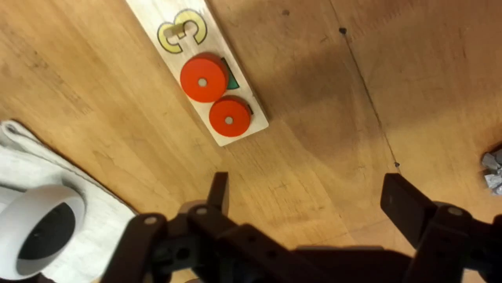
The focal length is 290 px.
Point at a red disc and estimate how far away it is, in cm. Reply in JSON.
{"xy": [204, 72], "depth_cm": 21.8}
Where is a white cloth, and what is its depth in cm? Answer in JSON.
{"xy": [33, 167], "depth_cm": 29.7}
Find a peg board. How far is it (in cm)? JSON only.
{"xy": [177, 21], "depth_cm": 22.1}
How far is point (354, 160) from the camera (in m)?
0.28
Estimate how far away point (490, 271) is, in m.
0.11
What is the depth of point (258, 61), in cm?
24.3
